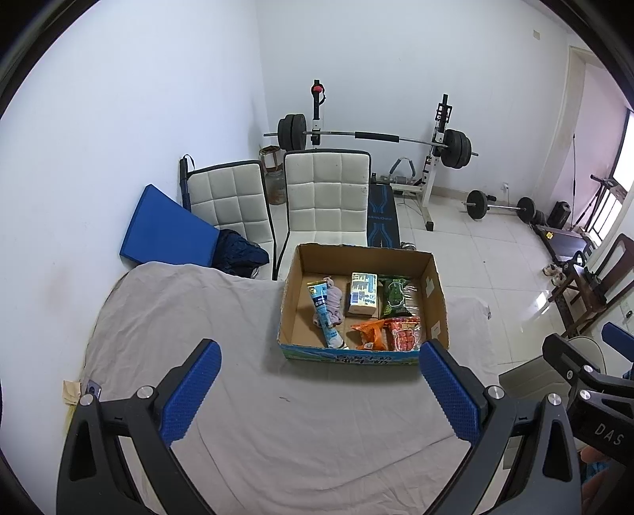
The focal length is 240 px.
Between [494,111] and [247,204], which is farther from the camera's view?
[494,111]

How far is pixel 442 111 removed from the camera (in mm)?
1316

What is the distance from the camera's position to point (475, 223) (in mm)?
1862

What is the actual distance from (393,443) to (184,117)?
133.3 centimetres

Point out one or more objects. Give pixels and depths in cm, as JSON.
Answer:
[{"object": "grey cloth", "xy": [197, 317], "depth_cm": 54.0}, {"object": "blue-and-white tube", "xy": [324, 312], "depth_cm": 48.8}, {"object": "red packet", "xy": [403, 335], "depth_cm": 47.7}, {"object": "orange packet", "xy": [369, 332], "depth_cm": 47.6}, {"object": "green packet", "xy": [394, 297], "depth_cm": 52.3}, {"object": "pale tissue pack", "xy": [361, 292], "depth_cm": 53.7}]

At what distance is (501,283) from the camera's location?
1.422 m

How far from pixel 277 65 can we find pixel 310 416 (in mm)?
2163

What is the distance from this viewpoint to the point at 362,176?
0.994m

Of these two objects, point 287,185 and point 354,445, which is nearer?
point 354,445

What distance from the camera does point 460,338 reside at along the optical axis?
1.623 ft

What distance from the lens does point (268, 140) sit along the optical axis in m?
1.860

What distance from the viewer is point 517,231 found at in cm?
179.5

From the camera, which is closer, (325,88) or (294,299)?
(294,299)

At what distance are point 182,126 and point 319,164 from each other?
655 mm

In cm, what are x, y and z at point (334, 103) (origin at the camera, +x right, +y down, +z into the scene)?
(12.6, -130.2, 163.4)

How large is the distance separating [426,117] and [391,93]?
351 mm

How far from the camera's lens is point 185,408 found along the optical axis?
0.072 m

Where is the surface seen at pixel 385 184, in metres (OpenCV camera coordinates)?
(0.551, -0.663, 1.866)
